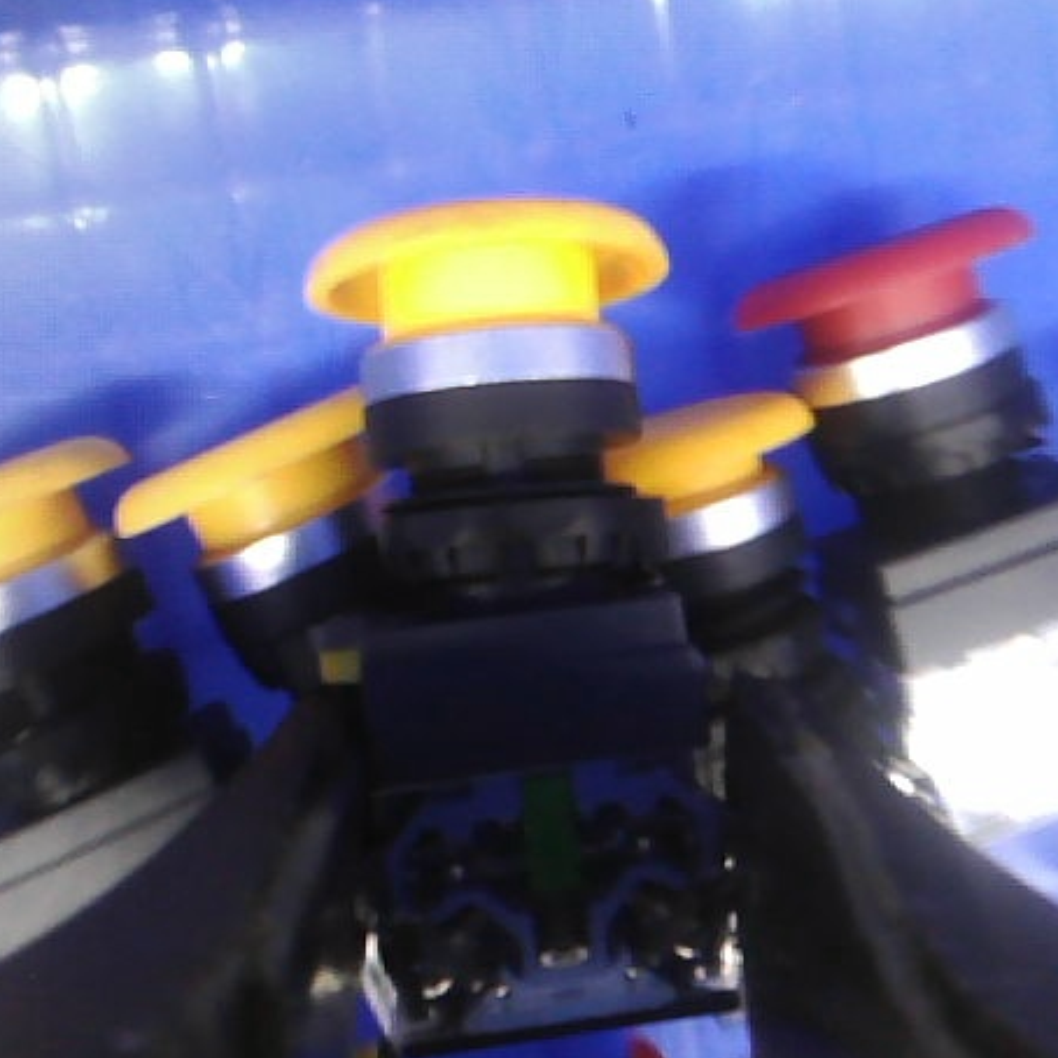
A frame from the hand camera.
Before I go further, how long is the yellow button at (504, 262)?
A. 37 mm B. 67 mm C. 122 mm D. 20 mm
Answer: A
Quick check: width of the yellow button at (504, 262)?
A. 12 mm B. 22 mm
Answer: A
